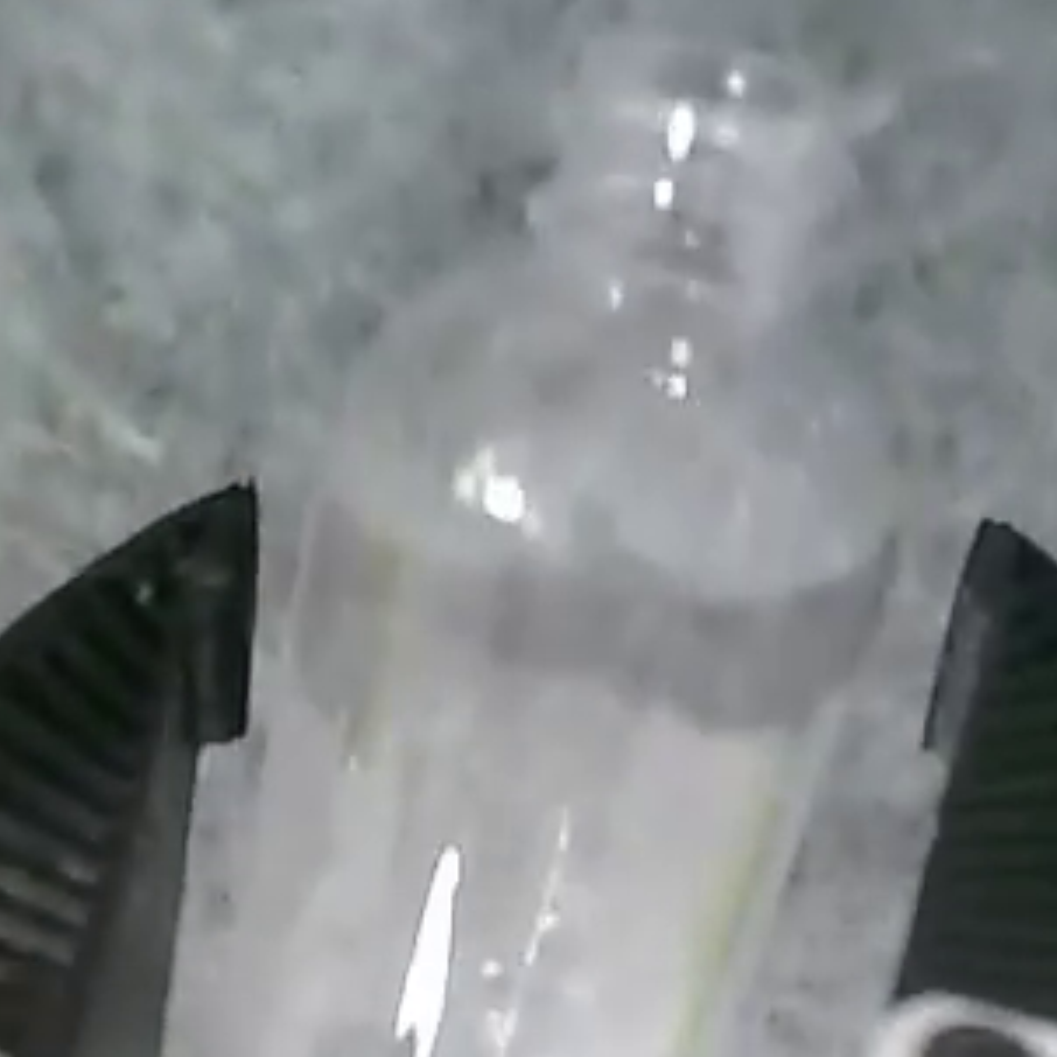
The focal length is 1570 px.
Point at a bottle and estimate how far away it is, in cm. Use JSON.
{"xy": [596, 565], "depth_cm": 13.0}
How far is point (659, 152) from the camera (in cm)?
12.8
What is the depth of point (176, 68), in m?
0.13
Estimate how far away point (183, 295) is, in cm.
13.5
